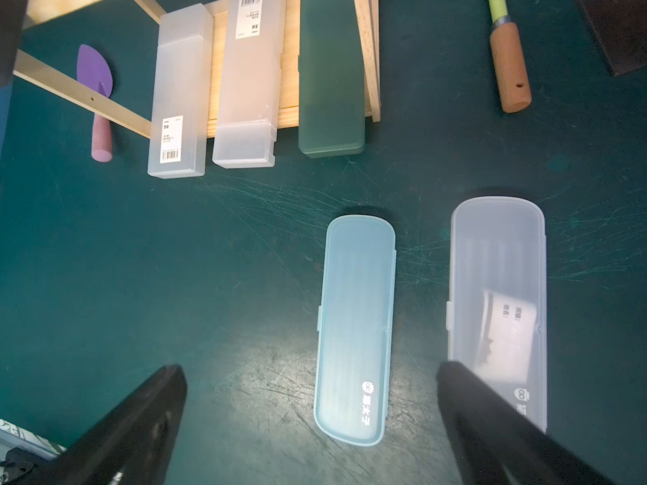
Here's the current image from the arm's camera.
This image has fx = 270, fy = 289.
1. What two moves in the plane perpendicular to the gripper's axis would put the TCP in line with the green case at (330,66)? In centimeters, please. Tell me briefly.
It's 2.5 cm to the right and 10.5 cm up.
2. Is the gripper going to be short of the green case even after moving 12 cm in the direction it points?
Yes.
